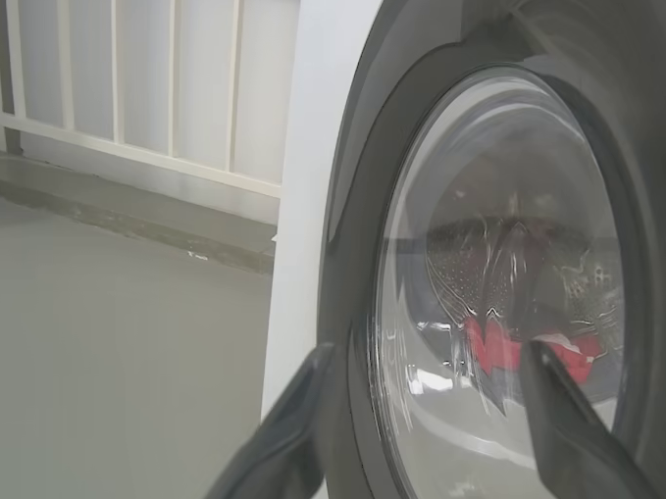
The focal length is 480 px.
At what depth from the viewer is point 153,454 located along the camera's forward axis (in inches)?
31.28

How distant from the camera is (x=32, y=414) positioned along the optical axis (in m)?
0.869

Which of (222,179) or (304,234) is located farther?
(222,179)

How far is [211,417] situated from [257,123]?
94.0cm

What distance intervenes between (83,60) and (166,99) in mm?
305

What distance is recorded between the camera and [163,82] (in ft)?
5.353

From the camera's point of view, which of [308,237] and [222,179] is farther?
[222,179]

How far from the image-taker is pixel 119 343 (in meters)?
1.108

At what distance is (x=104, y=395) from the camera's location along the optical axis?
3.060 ft

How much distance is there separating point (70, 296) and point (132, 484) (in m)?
0.678

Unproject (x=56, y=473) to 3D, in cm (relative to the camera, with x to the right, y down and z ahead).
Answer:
(-40.8, 33.3, 74.8)

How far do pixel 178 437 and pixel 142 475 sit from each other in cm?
9.2

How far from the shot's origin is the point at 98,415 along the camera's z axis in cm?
87.9

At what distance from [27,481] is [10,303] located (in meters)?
0.614

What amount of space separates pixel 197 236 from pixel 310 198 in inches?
43.88

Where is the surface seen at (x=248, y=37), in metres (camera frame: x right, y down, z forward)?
(-0.224, -0.586, 1.478)

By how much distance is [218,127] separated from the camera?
1.599m

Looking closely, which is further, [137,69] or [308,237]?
[137,69]

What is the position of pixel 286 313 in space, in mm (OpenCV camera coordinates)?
(-51, 75, 564)

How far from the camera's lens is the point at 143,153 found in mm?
1733

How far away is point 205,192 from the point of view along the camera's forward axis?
1749 millimetres
